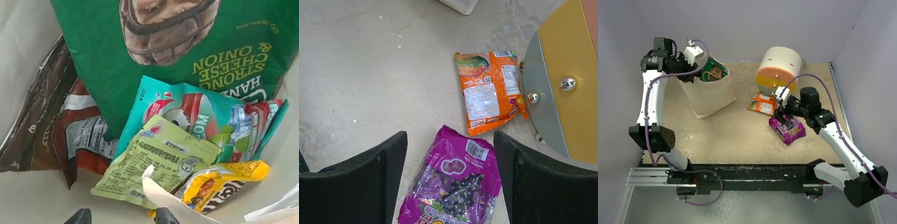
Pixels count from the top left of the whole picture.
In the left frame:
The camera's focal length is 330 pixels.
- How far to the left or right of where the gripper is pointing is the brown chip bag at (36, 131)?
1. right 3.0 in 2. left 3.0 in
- 2
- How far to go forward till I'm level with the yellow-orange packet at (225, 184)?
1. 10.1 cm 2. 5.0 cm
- 1
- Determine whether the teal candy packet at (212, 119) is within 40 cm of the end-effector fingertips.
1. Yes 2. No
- 1
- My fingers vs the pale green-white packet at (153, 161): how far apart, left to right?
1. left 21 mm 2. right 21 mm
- 2
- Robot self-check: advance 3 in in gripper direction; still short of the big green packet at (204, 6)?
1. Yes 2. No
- 1
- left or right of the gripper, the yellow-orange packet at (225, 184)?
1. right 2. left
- 1
